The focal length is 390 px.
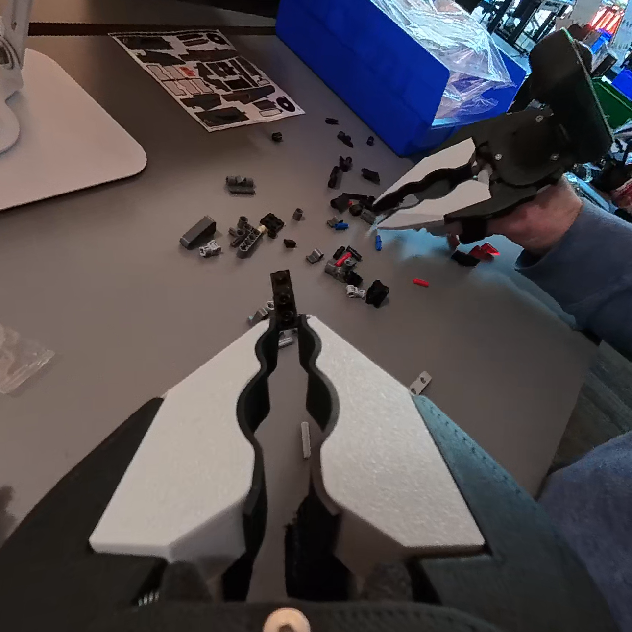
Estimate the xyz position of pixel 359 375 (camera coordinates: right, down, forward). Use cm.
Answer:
(1.1, 1.6, 10.2)

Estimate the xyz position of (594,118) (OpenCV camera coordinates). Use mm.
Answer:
(201, -139, 324)

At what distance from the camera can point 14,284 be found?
225 millimetres

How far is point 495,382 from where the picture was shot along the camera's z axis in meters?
0.353

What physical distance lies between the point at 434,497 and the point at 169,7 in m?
0.632

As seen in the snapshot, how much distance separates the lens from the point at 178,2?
0.533 meters

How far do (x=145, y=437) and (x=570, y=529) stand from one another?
0.912 ft

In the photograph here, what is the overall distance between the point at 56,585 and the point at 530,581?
0.229 ft

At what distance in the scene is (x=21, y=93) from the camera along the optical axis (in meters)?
0.318

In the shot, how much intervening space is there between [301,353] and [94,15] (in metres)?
0.501

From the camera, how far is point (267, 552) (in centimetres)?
19.5

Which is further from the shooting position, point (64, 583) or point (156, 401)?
point (156, 401)

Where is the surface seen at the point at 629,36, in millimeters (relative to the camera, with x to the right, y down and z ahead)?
(1887, -1653, 2779)

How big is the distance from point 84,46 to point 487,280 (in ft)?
1.521

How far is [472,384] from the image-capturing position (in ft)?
1.114

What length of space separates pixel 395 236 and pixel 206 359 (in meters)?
0.256

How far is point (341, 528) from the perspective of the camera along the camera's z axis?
0.065m

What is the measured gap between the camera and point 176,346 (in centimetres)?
24.5

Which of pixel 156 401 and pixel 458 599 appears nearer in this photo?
pixel 458 599

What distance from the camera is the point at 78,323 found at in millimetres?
227
